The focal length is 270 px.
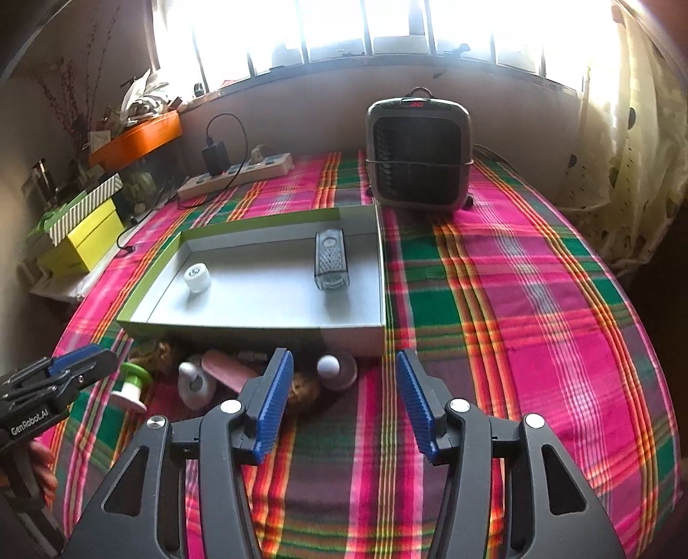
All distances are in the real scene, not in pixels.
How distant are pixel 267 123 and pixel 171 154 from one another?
0.281 m

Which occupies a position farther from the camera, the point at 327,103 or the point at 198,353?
the point at 327,103

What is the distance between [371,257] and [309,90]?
47.2 cm

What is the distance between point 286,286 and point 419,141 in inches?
7.82

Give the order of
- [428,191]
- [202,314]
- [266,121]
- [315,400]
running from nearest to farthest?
[315,400] → [202,314] → [428,191] → [266,121]

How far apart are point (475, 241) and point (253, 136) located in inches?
22.11

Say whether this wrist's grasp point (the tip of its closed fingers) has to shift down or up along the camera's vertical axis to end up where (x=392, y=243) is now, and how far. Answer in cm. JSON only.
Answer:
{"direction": "up", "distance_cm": 8.2}

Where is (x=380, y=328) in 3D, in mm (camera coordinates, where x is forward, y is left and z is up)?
(149, -22, -23)

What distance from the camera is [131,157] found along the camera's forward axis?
1.328 ft

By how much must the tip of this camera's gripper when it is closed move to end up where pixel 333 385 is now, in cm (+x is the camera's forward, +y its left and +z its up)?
(2.3, 0.6, -2.2)

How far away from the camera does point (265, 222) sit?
27.1 centimetres

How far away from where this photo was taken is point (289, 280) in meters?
0.239

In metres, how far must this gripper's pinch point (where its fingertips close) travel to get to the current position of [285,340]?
0.049

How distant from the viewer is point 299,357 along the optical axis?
0.175 m

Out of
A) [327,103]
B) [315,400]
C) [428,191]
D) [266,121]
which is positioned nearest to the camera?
[315,400]

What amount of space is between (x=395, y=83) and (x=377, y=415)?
58.7 centimetres

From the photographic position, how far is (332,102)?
0.477 metres

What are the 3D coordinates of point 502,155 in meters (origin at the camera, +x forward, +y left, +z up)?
(0.481, -0.379, 0.312)

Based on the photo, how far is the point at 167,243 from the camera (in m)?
0.346

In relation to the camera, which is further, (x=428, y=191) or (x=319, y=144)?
(x=319, y=144)

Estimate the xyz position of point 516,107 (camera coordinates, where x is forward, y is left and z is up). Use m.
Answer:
(0.396, -0.396, 0.411)

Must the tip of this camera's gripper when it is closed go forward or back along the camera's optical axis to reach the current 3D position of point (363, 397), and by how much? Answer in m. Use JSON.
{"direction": "forward", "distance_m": 0.027}

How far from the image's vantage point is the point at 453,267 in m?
0.223

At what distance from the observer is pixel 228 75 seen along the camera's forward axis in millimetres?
492

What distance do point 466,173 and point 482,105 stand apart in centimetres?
37.2

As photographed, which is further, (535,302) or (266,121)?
(266,121)

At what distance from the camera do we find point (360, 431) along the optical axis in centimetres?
14.0
